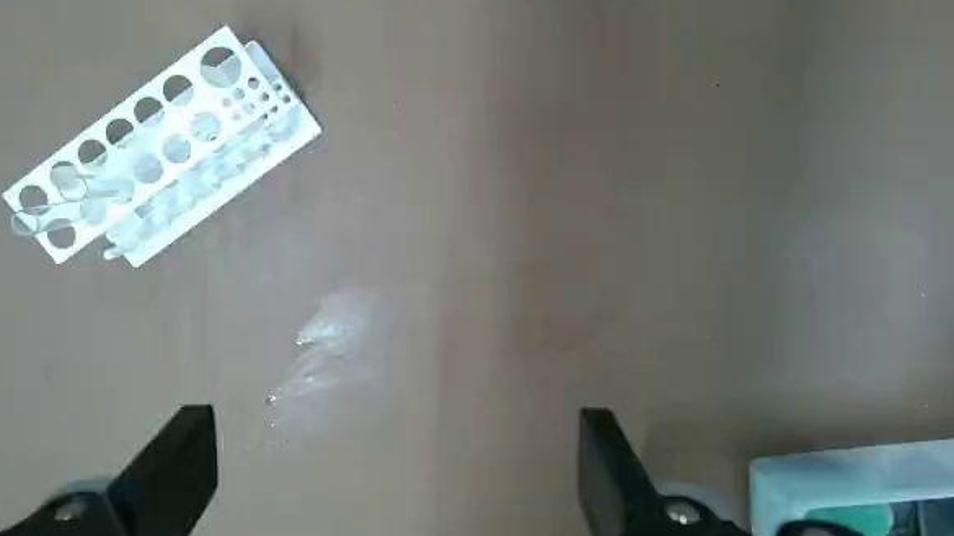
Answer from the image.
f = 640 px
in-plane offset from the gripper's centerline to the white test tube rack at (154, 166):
left: 21 centimeters, up: 4 centimeters
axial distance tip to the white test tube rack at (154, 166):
33 centimeters
